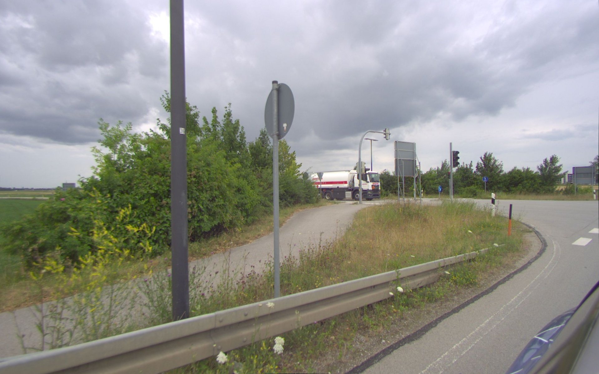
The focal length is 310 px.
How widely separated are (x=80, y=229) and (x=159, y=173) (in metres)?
2.06

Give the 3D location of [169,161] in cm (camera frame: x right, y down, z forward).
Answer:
(-305, -51, 752)

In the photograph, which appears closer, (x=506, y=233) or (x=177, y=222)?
(x=177, y=222)

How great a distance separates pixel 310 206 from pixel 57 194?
16764 mm

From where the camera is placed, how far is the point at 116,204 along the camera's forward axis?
6.42 meters

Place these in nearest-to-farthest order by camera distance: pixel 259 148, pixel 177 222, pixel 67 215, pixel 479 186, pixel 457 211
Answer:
pixel 67 215, pixel 177 222, pixel 457 211, pixel 259 148, pixel 479 186

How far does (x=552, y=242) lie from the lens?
25.5 ft

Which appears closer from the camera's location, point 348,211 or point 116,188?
point 116,188

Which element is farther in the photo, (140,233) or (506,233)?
(506,233)

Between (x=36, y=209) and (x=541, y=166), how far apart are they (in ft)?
190

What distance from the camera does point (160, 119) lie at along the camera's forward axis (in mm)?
9741

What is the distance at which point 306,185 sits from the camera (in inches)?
912

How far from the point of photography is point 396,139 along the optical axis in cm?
1809

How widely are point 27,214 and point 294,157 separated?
21273 millimetres

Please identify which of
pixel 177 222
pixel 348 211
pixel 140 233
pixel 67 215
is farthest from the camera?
pixel 348 211

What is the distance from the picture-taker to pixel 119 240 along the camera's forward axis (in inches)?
252

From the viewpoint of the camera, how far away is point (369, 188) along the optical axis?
1226 inches

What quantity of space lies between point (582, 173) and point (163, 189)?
4934cm

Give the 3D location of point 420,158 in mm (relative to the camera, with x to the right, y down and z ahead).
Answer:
(7574, -1432, 18769)

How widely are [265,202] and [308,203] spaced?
641cm

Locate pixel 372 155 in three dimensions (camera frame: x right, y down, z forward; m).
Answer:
(8.89, -3.14, 35.67)

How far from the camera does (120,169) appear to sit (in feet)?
24.5

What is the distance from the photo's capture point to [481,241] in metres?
7.80
